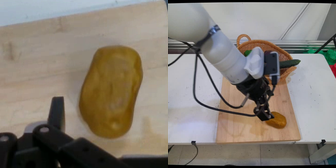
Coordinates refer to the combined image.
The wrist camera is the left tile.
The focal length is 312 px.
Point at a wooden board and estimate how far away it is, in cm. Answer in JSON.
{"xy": [1, 77], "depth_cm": 36.2}
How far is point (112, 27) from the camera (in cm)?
36.7
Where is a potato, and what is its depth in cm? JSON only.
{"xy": [112, 90], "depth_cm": 29.8}
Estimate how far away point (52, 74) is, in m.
0.358
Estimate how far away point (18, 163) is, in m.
0.119
